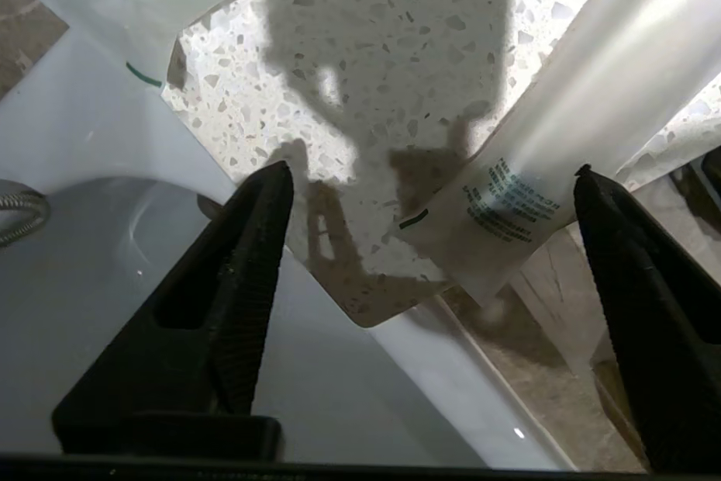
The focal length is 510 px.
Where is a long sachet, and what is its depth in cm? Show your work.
Position in the image: (594, 77)
Opposite edges: (575, 18), (672, 118)
Apparent size = √((672 - 575)² + (118 - 18)²) = 139 px
True size ≈ 3.5 cm
Depth = focal length × true size / apparent size = 510 × 3.5 / 139 = 12.8 cm
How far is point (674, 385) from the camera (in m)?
0.076
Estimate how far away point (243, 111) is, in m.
0.148
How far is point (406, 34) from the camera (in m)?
0.133
